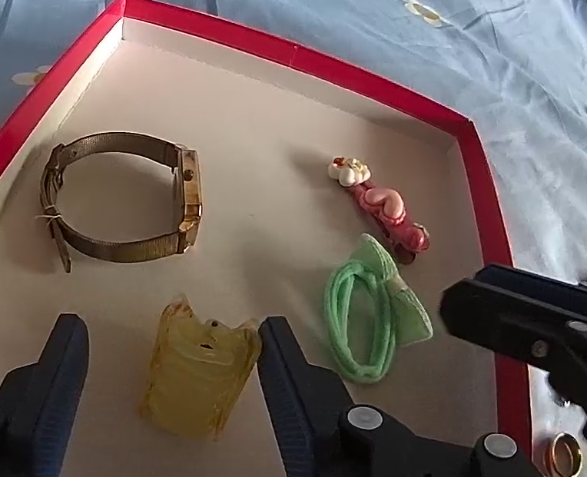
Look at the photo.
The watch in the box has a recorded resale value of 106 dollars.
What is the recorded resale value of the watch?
The watch's recorded resale value is 106 dollars.
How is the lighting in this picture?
Dim and uneven, with soft shadows
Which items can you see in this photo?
There is a watch, a yellowish translucent item, a pink decorated piece and a green hair tie with a bow in a shallow box, along with black gripper parts and a blue cloth.
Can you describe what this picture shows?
A black gripper reaches over a shallow, red-edged box holding a few small accessories, set on a light blue cloth.
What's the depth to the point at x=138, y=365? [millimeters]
139
